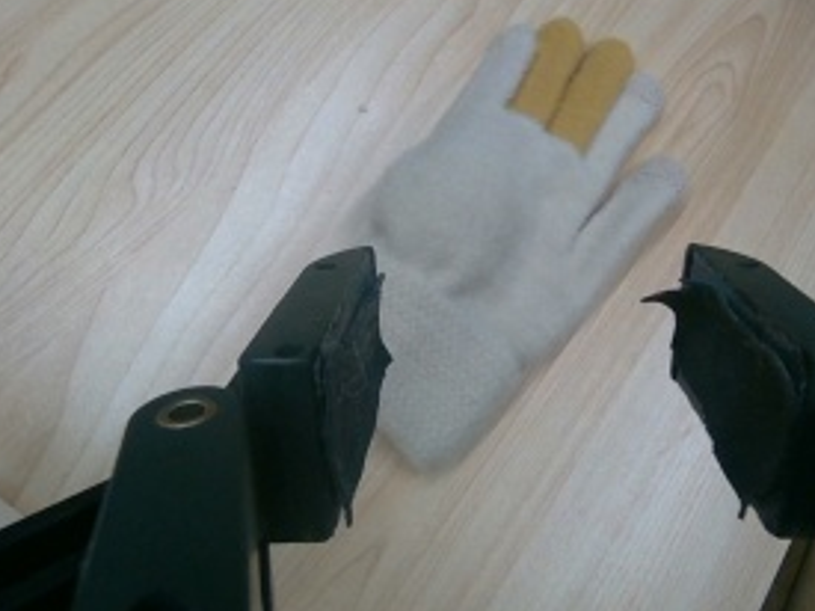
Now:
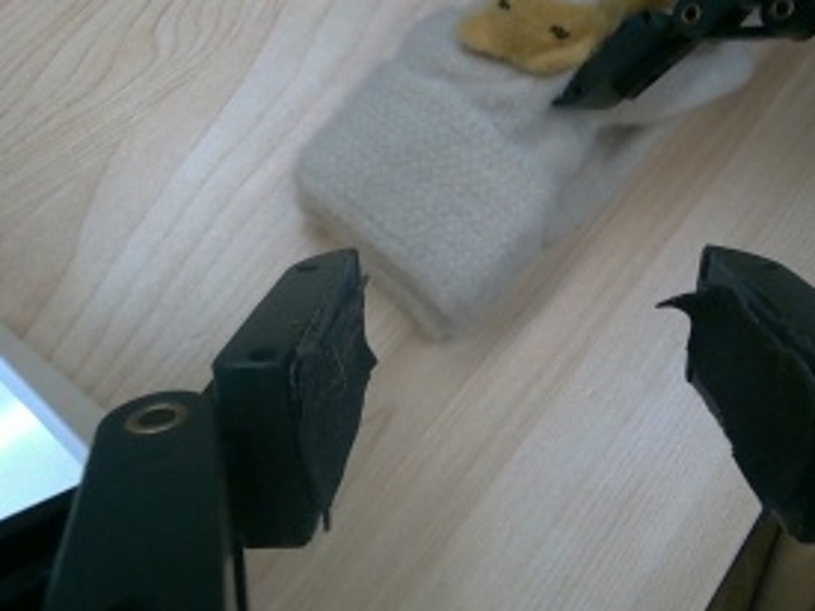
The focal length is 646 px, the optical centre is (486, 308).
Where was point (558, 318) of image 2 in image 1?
[542, 435]
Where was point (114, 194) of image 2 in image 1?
[99, 345]
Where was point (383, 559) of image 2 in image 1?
out of view
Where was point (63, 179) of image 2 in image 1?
[50, 335]
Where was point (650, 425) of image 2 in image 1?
[639, 538]
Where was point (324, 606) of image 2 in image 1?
out of view
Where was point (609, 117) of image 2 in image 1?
moved
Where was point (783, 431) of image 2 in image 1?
on the gripper
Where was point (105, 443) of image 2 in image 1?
on the gripper
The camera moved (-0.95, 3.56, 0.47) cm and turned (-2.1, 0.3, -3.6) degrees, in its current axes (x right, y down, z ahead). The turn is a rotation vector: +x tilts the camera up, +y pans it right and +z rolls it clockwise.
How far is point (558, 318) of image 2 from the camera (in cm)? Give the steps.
Match in image 1: (542, 435)
Lens distortion: small
Corrected for the turn = (542, 435) rotated by (2.1, -0.3, 3.6) degrees = (531, 414)
Parallax in y = 414 - 318 = 96 px
Pixels from centre = 414 - 308 = 106 px
Depth = (focal length * move down - pixels from centre * move ahead) / parallax = (646 * 3.56 - 106 * 0.47) / 96 = (2299.76 - 49.82) / 96 = 2249.94 / 96 = 23.4 cm
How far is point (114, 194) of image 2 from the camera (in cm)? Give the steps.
Match in image 1: (99, 345)
Lens distortion: small
Corrected for the turn = (99, 345) rotated by (2.1, -0.3, 3.6) degrees = (94, 297)
Parallax in y = 297 - 194 = 103 px
Pixels from centre = 297 - 308 = -11 px
Depth = (focal length * move down - pixels from centre * move ahead) / parallax = (646 * 3.56 - (-11) * 0.47) / 103 = (2299.76 - (-5.17)) / 103 = 2304.93 / 103 = 22.4 cm
